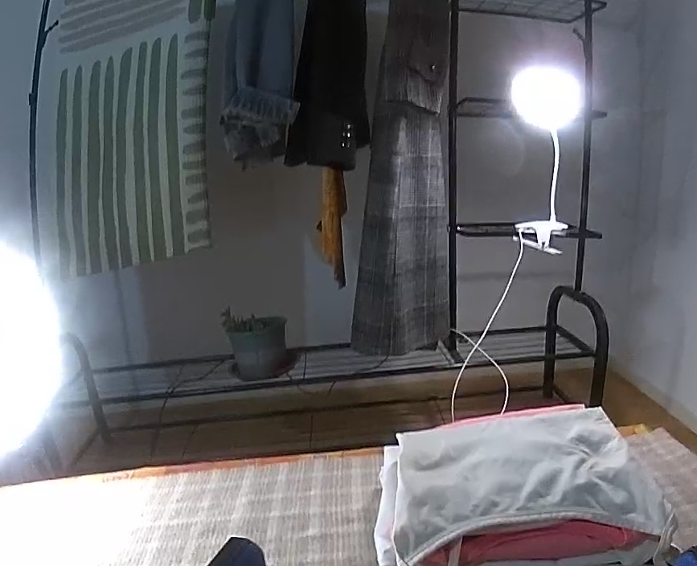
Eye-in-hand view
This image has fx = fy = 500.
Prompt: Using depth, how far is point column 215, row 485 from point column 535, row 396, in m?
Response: Just about 1.120 meters.

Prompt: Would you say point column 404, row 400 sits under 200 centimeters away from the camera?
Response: yep

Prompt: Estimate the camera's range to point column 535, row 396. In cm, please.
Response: Looks like 141.2 centimeters.

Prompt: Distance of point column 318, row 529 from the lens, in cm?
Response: Close to 48.1 centimeters.

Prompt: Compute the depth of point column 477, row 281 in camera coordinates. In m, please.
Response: It's roughly 1.613 meters from the lens.

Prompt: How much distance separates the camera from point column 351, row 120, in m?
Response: It's roughly 0.888 meters from the lens.

